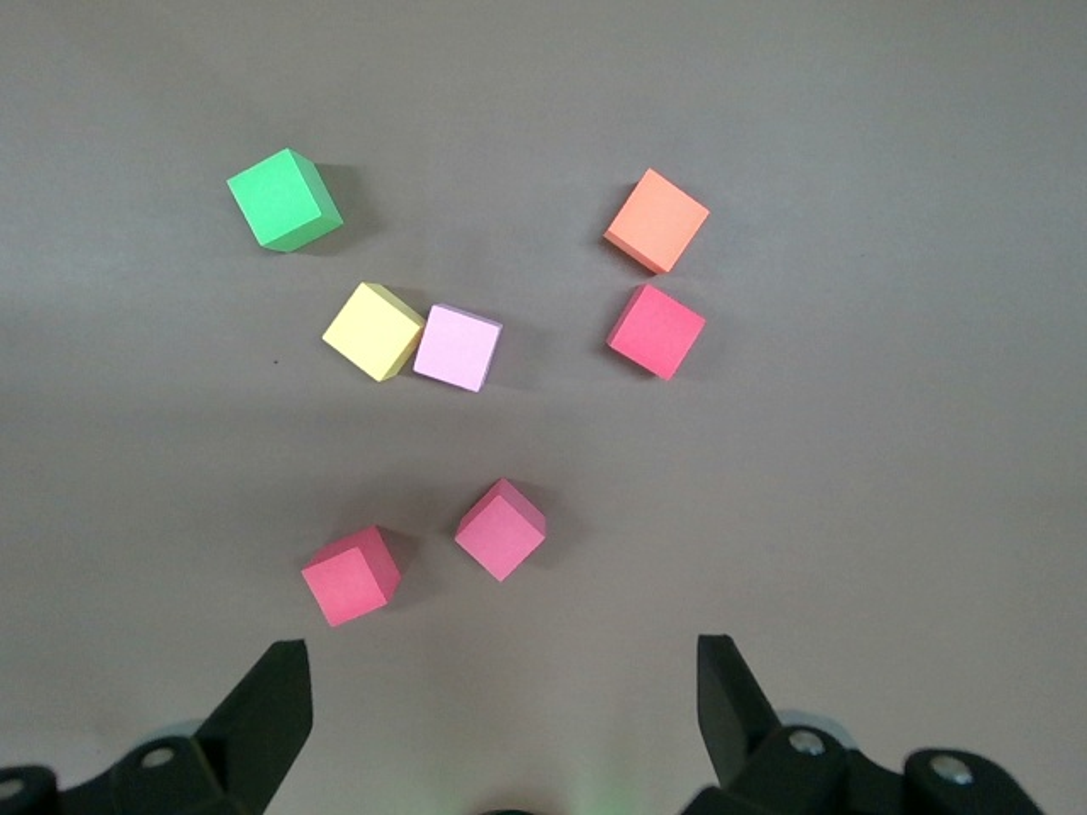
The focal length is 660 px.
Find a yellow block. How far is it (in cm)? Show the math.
Location: (376, 330)
Opposite edges: (343, 306), (410, 356)
Span in the image = √((410 - 343)² + (356 - 306)²) = 84 px
Physical span ≈ 7.0 cm
Depth = focal length · physical span / span in the image = 660 · 7.0 / 84 = 55.0 cm
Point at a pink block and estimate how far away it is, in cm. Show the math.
Location: (503, 527)
Opposite edges: (476, 557), (528, 502)
Span in the image = √((528 - 476)² + (557 - 502)²) = 76 px
Physical span ≈ 7.0 cm
Depth = focal length · physical span / span in the image = 660 · 7.0 / 76 = 60.8 cm
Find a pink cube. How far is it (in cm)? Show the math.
Location: (654, 331)
Opposite edges: (624, 312), (688, 351)
Span in the image = √((688 - 624)² + (351 - 312)²) = 75 px
Physical span ≈ 6.4 cm
Depth = focal length · physical span / span in the image = 660 · 6.4 / 75 = 56.3 cm
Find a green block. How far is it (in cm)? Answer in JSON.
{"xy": [281, 194], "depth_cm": 54.4}
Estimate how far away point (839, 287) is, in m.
0.607
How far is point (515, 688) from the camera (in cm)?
67.5
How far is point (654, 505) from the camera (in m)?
0.642
